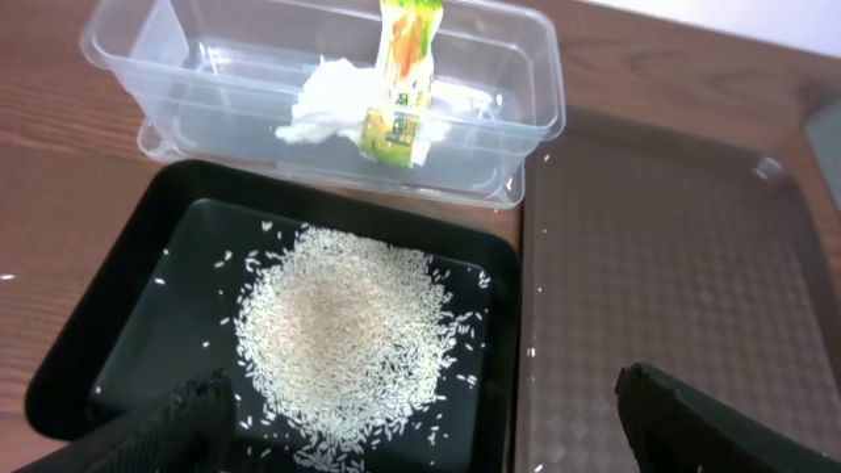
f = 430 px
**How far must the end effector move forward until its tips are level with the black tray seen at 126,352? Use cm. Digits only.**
15.0

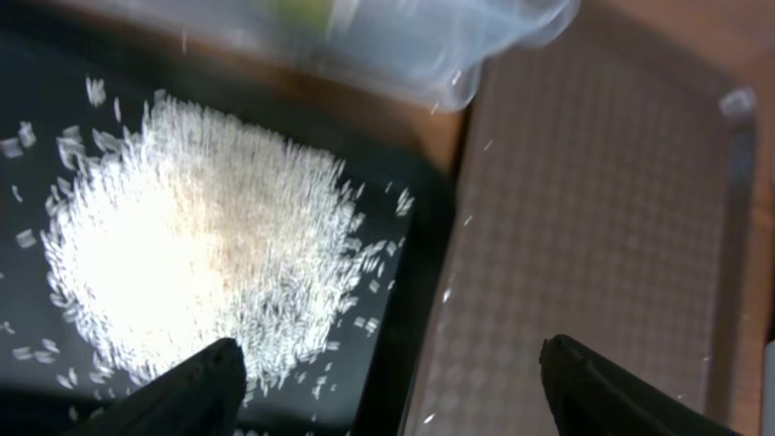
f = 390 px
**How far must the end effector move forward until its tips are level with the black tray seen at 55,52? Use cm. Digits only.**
13.9

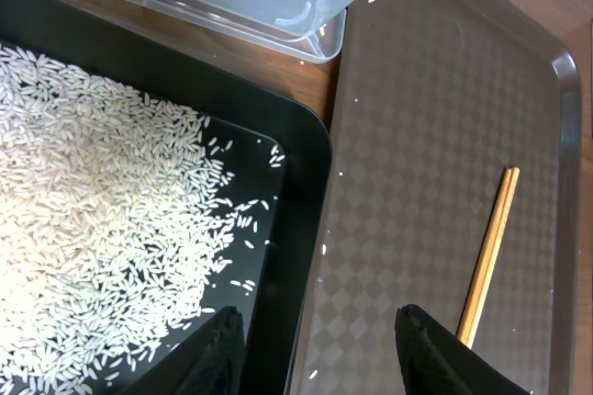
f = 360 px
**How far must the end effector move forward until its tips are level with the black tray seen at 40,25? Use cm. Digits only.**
10.3

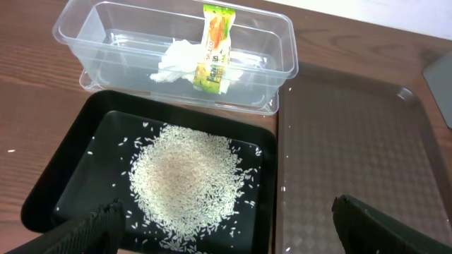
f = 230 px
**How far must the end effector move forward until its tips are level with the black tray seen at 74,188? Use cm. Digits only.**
15.9

